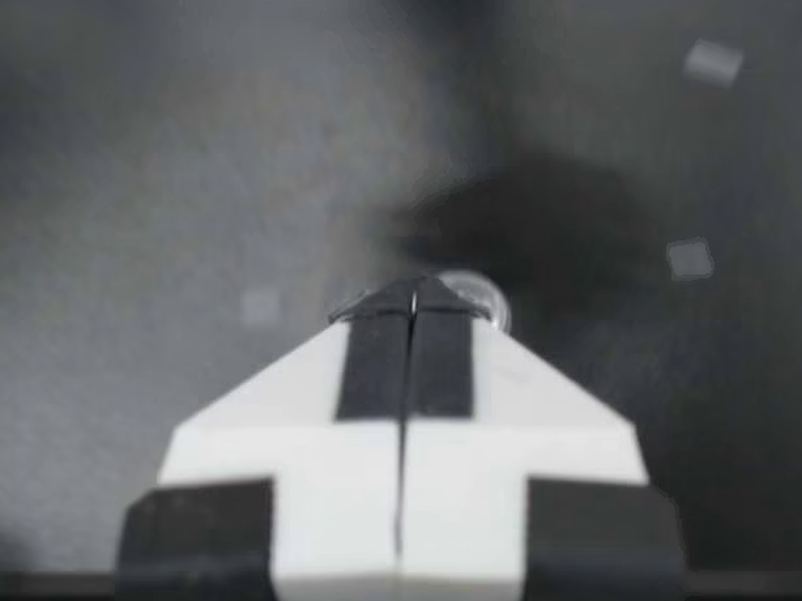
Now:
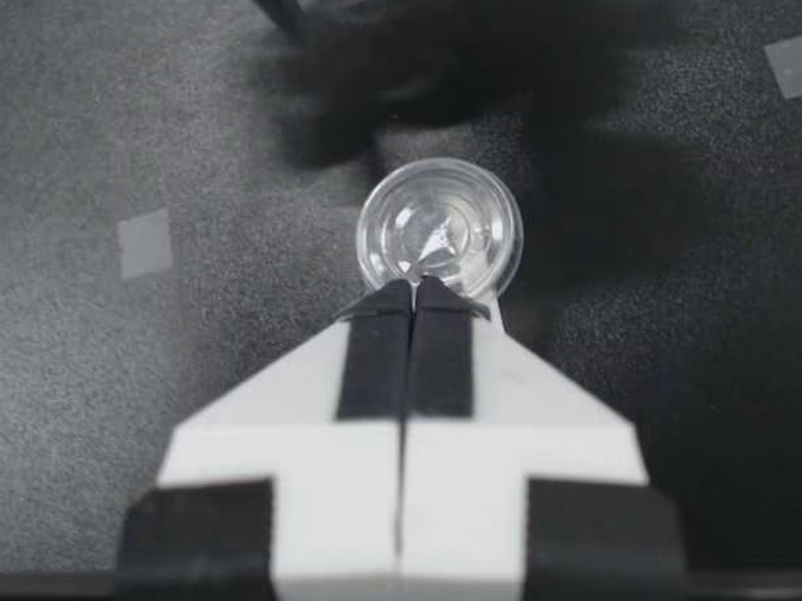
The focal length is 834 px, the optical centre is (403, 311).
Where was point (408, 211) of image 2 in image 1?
hidden
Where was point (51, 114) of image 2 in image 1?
[208, 219]
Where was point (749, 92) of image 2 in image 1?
[652, 269]
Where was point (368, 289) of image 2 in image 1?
hidden
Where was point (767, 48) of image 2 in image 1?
[665, 247]
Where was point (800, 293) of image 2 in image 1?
[669, 387]
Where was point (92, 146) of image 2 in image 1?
[233, 243]
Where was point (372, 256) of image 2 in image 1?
hidden
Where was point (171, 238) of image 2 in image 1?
[279, 306]
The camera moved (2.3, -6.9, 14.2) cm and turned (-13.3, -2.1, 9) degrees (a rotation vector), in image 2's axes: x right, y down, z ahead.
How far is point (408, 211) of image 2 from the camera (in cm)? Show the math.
In image 1: hidden, so can't triangulate
Depth ~ 23.7 cm
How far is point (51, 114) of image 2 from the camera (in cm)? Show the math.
In image 1: (208, 219)
Lens distortion: small
Corrected for the turn = (208, 219) rotated by (13.3, 2.1, -9) degrees = (203, 48)
Parallax in x = 203 - 51 = 152 px
Pixels from centre = 203 - 403 = -200 px
Depth = (focal length * move right - pixels from centre * move ahead) / parallax = (834 * 2.3 - (-200) * 14.2) / 152 = (1918.2 - (-2840)) / 152 = 4758.2 / 152 = 31.3 cm
